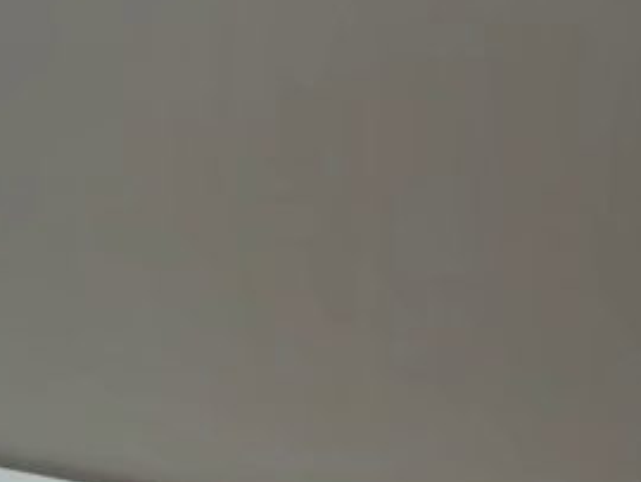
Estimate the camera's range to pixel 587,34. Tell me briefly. In this image, the depth of pixel 587,34 is roughly 339 millimeters.
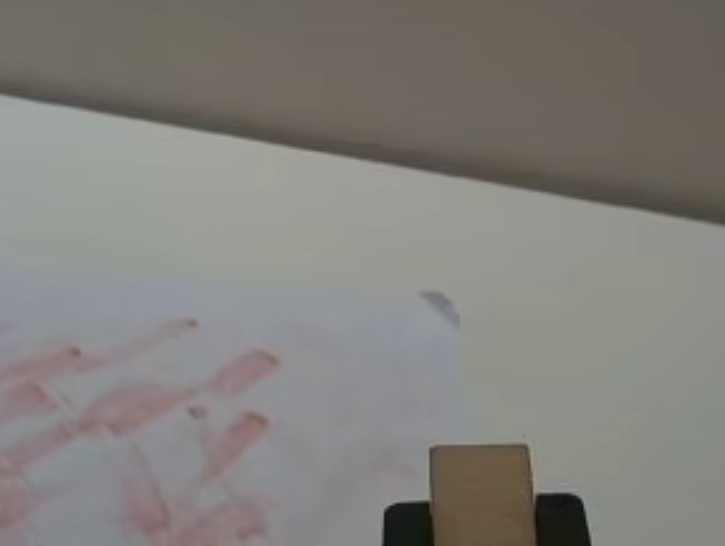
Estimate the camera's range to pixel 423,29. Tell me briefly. In this image, the depth of pixel 423,29 is roughly 364 millimeters.
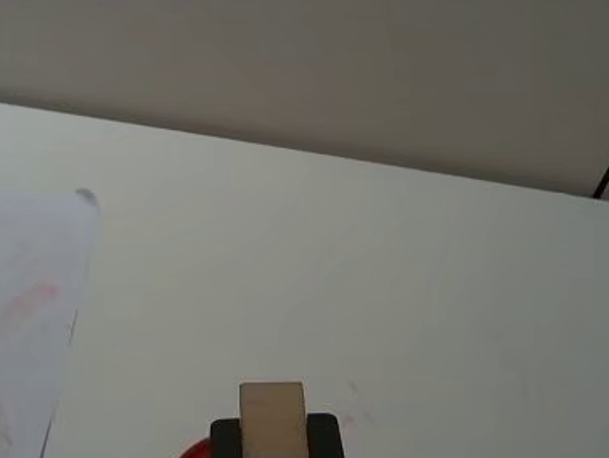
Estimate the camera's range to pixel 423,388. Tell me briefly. In this image, the depth of pixel 423,388 is roughly 268 millimeters.
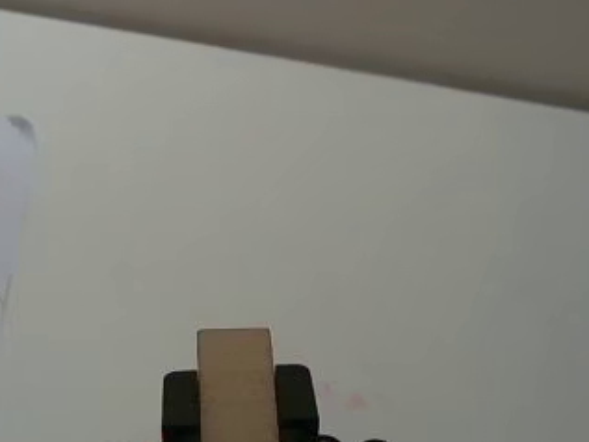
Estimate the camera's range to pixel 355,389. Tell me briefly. In this image, the depth of pixel 355,389 is roughly 241 millimeters.
